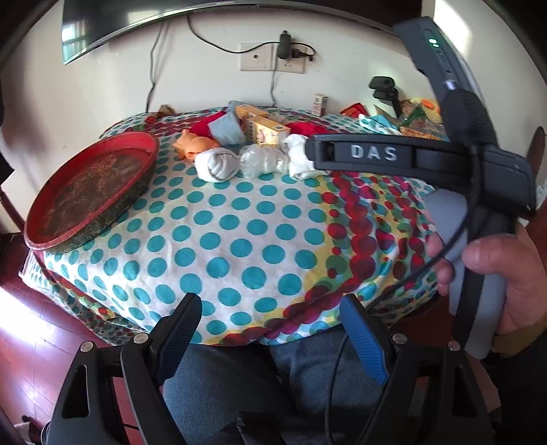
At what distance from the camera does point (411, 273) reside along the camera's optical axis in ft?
0.71

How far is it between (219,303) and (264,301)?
46 millimetres

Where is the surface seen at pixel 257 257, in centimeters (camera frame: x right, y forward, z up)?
(-1.3, 22.0, -2.2)

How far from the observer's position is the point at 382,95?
1.428 ft

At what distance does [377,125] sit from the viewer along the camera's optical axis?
1.454ft

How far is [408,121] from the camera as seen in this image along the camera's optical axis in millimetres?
446

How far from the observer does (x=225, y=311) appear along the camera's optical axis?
20.7 centimetres

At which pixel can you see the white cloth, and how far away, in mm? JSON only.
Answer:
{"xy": [301, 161], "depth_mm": 286}

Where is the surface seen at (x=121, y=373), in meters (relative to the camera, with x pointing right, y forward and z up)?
(-0.058, 0.053, -0.053)

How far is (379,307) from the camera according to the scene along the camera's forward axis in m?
0.23

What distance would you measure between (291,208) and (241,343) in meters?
0.18

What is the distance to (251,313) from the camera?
208 mm

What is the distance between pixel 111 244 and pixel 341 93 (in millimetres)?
657

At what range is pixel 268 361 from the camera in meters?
0.26

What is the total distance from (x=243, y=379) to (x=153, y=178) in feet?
1.07

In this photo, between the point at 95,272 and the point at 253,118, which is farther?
the point at 253,118

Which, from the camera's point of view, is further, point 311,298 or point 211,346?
point 211,346

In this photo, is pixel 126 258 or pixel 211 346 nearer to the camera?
pixel 126 258
